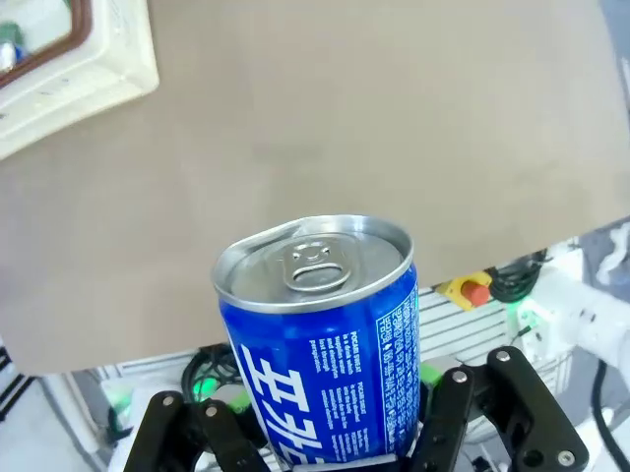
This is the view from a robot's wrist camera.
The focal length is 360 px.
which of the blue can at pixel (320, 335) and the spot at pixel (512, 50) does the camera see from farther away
the spot at pixel (512, 50)
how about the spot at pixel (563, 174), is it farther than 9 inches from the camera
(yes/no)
yes
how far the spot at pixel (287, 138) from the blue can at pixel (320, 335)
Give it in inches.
14.6 inches
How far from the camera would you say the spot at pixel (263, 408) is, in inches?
3.8 inches
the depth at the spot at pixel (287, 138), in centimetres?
41.9 centimetres
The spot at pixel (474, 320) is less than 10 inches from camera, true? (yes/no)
no
